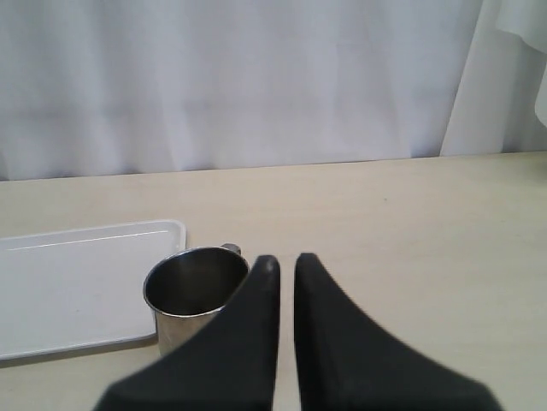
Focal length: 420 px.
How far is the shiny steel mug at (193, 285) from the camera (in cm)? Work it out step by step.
True size: about 9.3 cm
Edges: (154, 315), (240, 250)
Apparent size = sqrt((240 - 154)^2 + (315 - 250)^2) = 108 px
Depth = focal length * true size / apparent size = 420 * 9.3 / 108 = 36.2 cm
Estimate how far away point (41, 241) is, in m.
0.545
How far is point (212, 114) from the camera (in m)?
0.693
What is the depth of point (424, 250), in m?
0.508
